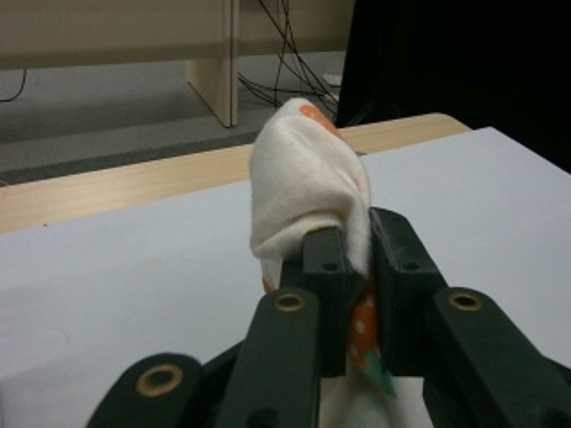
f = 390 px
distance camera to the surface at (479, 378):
2.1in
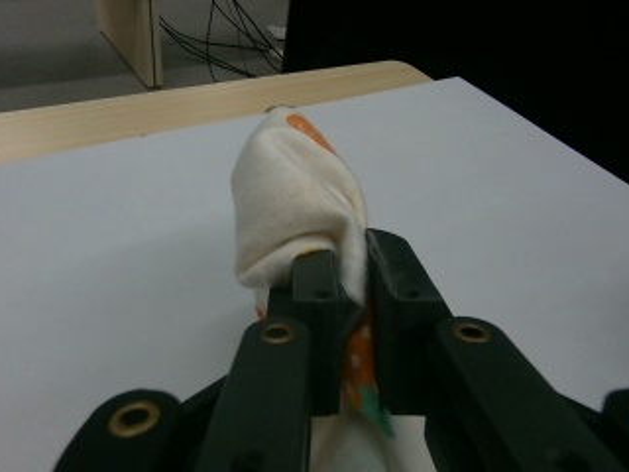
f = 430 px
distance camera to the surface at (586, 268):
13.3in
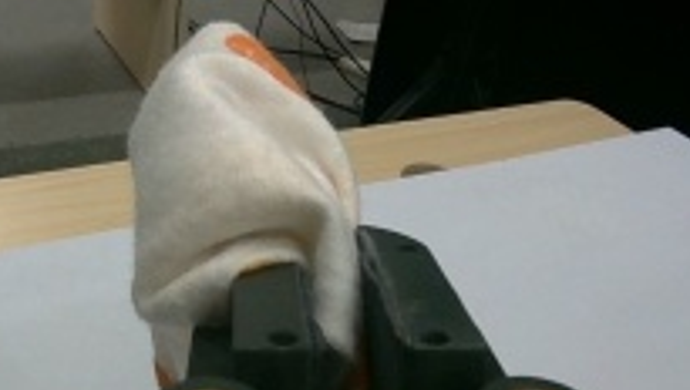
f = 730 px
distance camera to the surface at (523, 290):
17.9in
